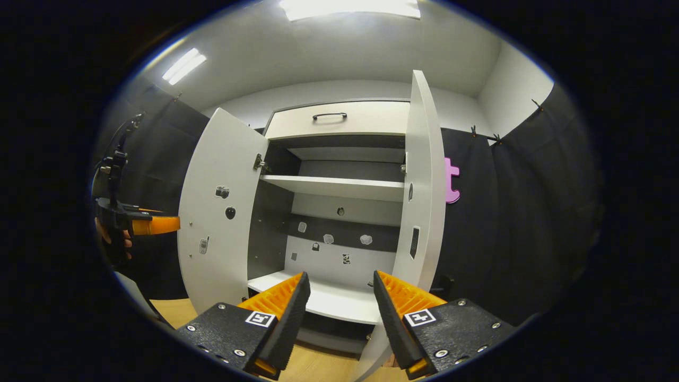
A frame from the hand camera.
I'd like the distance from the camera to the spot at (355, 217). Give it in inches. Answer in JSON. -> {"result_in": 27.9}
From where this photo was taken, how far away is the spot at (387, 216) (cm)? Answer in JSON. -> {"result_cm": 67.2}
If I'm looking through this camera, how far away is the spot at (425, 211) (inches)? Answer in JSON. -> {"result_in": 6.2}
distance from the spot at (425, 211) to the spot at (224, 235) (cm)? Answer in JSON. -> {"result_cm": 51.1}
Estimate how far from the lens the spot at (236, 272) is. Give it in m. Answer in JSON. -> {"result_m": 0.433}
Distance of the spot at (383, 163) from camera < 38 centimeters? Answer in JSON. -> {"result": false}
